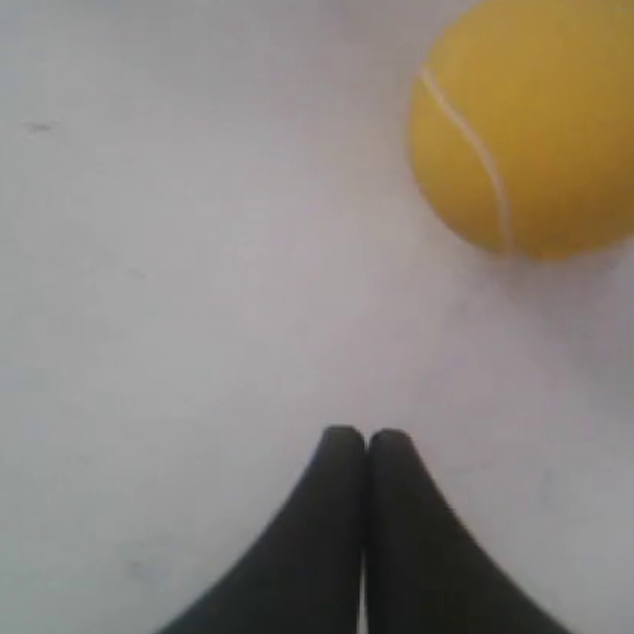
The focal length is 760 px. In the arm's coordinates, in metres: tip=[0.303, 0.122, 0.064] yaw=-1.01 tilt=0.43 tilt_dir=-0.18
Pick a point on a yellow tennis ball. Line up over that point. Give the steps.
Yellow tennis ball: at (555, 109)
Going straight down, the gripper lands at: (282, 410)
Gap right in the image ≈ 0.036 m
Gap up in the image ≈ 0.063 m
Image right, in the arm's axes = (cos(yaw), sin(yaw)) = (cos(-1.01), sin(-1.01)) = (0.532, -0.847)
Image up, in the arm's axes = (-sin(yaw), cos(yaw)) = (0.847, 0.532)
Move = gap right × image right + gap up × image up = 0.036 × (0.532, -0.847) + 0.063 × (0.847, 0.532) = (0.073, 0.003) m
New position = tip + move = (0.303, 0.122) + (0.073, 0.003) = (0.376, 0.125) m
Distance to move = √(0.073² + 0.003²) = 0.073 m
Lined up already (within 0.02 m)? 0.073 ≥ 0.02, so no
